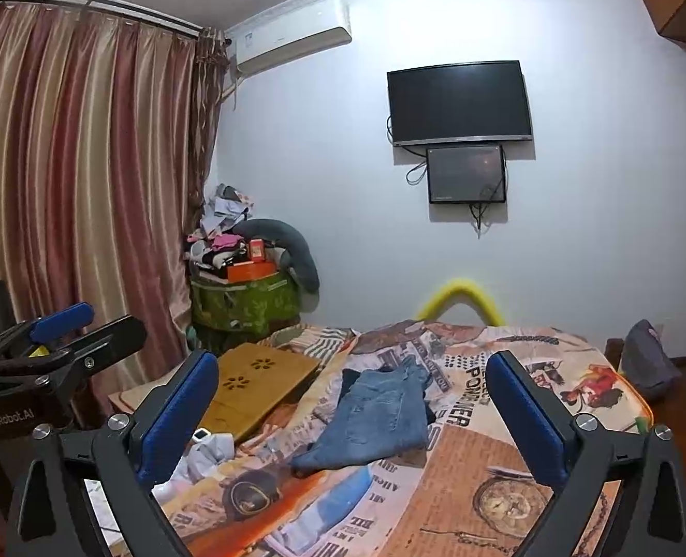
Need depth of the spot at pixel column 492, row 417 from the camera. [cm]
52.4 centimeters.
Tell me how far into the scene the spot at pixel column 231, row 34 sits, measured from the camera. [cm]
189.2 centimeters.
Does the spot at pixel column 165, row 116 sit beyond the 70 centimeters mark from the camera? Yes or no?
Yes.
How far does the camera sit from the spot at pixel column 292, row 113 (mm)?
1856 millimeters.
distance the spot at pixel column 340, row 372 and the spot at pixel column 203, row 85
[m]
2.149 meters.
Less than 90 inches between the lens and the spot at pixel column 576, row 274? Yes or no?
Yes.
